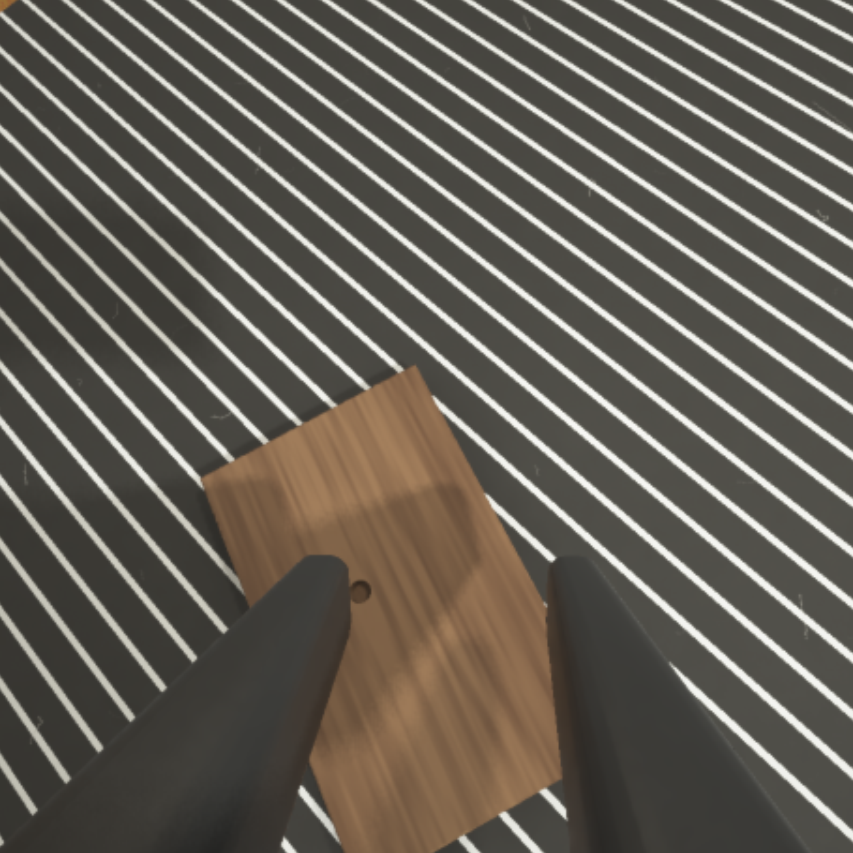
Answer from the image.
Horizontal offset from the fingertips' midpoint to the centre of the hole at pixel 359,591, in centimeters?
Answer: 2.5
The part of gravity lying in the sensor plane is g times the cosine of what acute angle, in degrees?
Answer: 67
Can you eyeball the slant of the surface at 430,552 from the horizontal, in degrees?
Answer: 0
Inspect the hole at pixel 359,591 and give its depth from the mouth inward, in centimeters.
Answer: 0.3
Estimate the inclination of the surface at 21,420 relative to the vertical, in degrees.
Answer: 90
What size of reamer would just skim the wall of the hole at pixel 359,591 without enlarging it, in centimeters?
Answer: 0.4
